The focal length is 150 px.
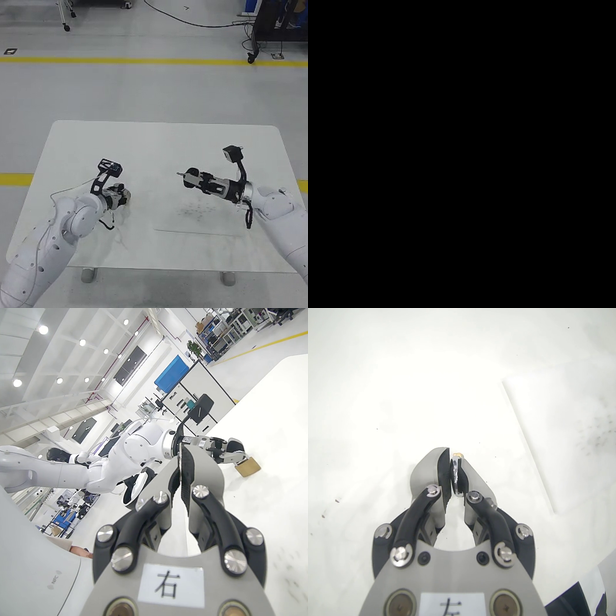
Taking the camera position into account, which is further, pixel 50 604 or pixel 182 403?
pixel 182 403

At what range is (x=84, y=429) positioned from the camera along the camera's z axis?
20.714ft

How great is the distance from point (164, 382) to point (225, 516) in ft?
7.39

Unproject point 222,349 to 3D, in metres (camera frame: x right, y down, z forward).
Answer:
(2.451, -4.014, 4.889)

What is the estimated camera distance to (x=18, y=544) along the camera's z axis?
1.125 ft

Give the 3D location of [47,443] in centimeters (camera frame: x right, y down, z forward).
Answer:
(-347.2, -63.7, 531.7)

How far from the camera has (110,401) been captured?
636.4 centimetres

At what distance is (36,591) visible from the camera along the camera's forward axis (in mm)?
311

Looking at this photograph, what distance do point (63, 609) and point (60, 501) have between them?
5619mm

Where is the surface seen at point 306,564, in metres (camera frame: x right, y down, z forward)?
(0.185, 0.127, 0.157)

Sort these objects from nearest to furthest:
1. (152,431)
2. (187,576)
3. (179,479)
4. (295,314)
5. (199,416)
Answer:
1. (187,576)
2. (179,479)
3. (199,416)
4. (152,431)
5. (295,314)

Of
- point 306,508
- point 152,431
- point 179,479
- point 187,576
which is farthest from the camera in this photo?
point 152,431

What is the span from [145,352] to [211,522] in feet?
23.48

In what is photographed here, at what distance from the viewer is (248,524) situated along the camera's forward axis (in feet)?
0.84

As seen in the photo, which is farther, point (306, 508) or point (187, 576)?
point (306, 508)

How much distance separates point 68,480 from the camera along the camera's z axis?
54.7 cm

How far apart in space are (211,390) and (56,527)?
5.93 m

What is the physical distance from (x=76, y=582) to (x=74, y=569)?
3.2 centimetres

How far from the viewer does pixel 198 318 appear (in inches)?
170.82

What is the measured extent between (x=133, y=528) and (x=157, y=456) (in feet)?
1.06

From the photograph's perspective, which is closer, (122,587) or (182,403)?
(122,587)

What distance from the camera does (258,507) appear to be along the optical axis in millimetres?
257

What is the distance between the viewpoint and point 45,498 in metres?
5.20
